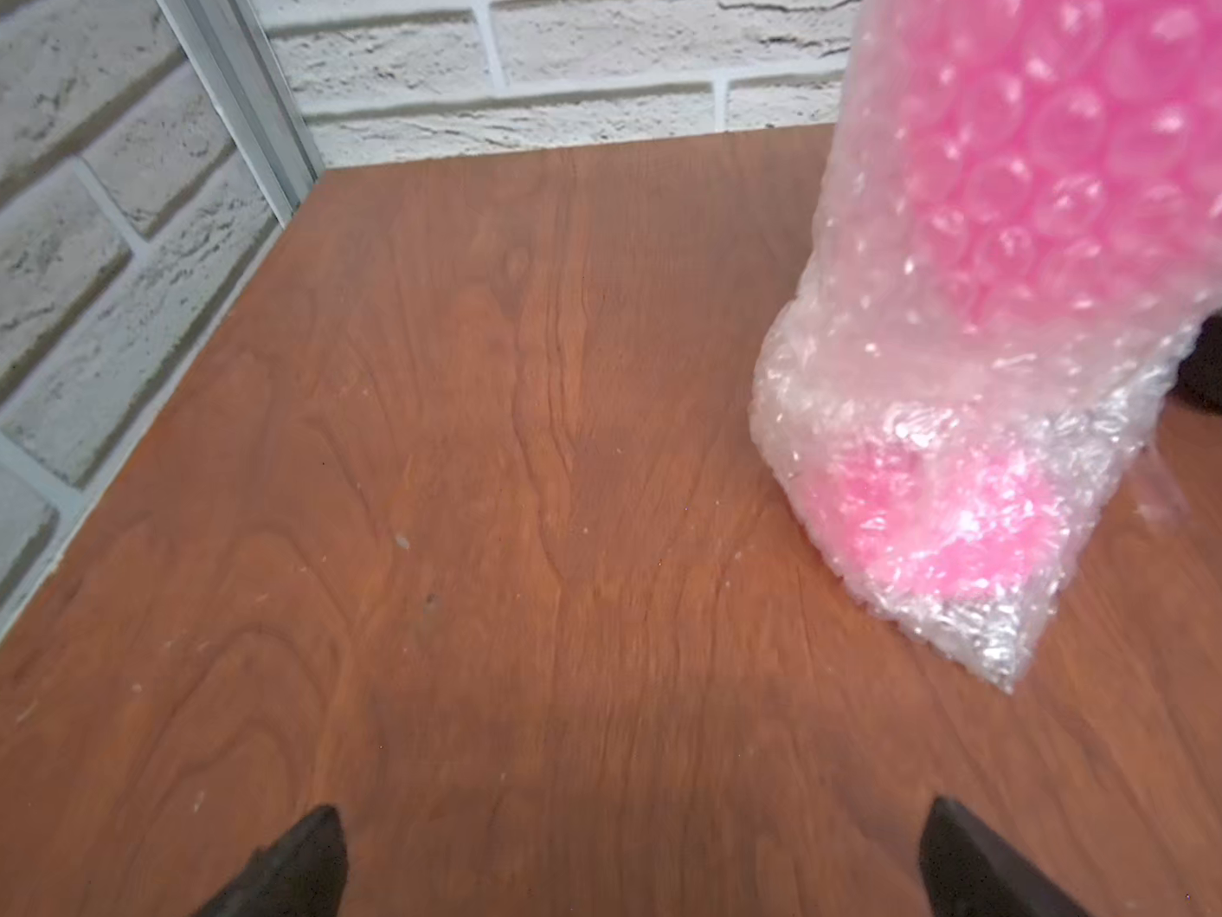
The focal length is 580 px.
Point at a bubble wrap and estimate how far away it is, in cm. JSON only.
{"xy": [1110, 123], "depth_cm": 7.9}
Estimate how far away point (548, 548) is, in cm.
19.4
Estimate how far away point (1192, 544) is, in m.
0.173
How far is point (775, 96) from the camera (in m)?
0.376
